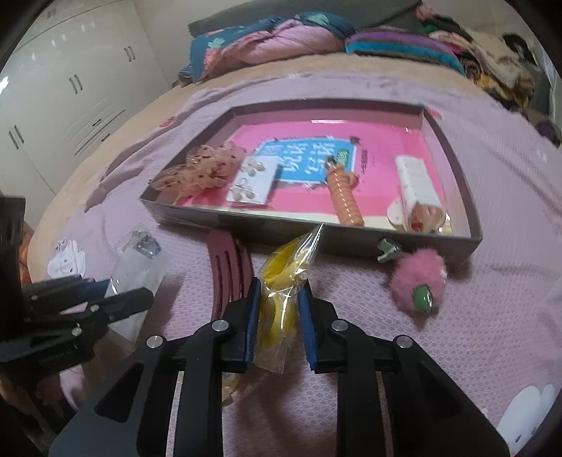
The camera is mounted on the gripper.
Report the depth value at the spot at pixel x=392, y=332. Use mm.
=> Approx. 107 millimetres
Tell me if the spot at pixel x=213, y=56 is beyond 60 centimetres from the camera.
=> Yes
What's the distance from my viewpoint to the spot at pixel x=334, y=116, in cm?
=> Approx. 27.2 centimetres
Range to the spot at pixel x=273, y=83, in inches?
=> Approx. 18.0 inches
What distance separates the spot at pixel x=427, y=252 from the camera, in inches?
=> Approx. 4.0 inches
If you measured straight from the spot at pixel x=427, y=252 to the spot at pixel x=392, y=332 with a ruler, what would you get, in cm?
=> Approx. 5.1 centimetres
